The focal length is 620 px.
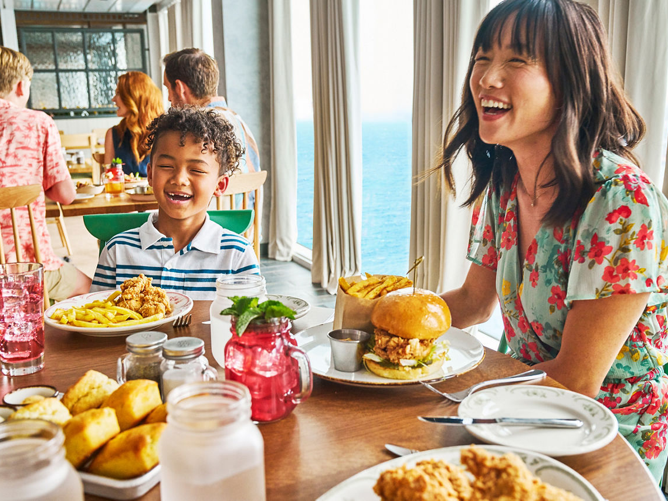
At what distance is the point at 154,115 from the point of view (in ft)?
14.1

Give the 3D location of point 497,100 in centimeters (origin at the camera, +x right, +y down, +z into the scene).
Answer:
(34, -31, 129)

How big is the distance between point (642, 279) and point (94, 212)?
2.70 m

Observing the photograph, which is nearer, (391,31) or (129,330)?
(129,330)

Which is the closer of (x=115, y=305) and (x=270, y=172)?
(x=115, y=305)

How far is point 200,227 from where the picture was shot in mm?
1864

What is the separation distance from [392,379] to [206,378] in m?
0.31

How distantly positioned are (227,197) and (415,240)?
1370 mm

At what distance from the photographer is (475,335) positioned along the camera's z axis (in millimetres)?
3269

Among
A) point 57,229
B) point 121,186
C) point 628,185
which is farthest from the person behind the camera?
point 57,229

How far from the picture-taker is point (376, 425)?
0.85 meters

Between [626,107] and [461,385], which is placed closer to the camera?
[461,385]

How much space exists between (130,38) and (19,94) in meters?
9.39

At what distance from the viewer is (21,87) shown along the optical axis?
2.93m

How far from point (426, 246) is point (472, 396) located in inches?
98.9

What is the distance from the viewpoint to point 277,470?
73 cm

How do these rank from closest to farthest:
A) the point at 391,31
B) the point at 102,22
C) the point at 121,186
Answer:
the point at 121,186 < the point at 391,31 < the point at 102,22

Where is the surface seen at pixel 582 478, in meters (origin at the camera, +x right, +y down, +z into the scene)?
(0.25, 0.23, 0.63)

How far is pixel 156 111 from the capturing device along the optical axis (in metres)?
4.34

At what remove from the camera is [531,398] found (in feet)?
2.89

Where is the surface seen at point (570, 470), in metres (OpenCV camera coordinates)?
(0.25, 0.23, 0.65)

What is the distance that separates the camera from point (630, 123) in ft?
4.29

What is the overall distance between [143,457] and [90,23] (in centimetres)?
1244
